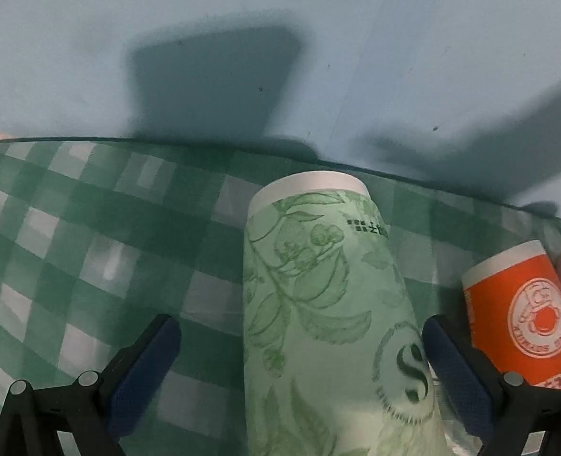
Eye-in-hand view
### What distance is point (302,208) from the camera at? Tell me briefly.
Point (302,208) sits 0.107 m from the camera.

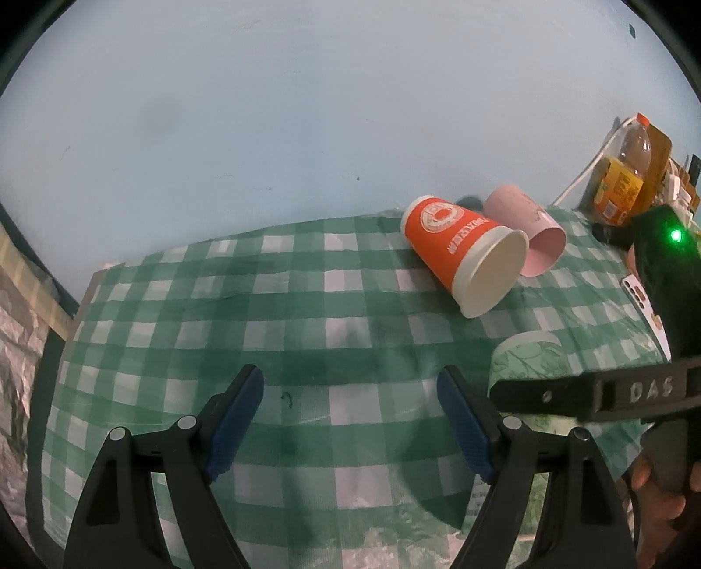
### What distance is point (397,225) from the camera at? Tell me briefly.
Point (397,225) sits 0.312 m from the camera.

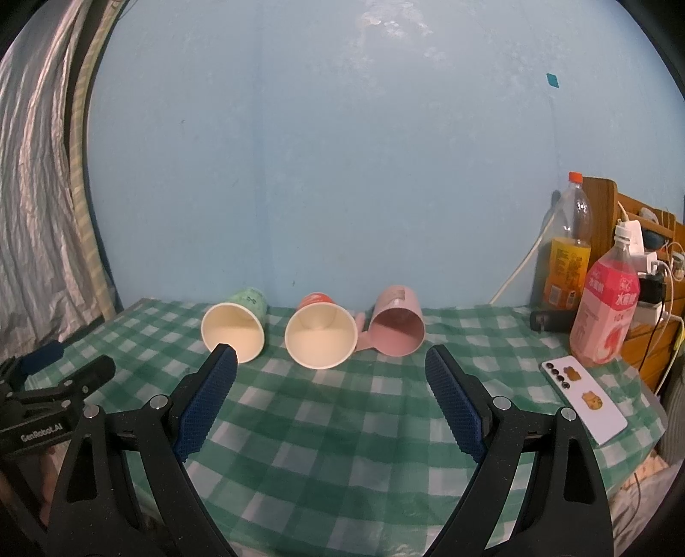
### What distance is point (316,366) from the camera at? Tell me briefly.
Point (316,366) sits 0.316 m from the camera.

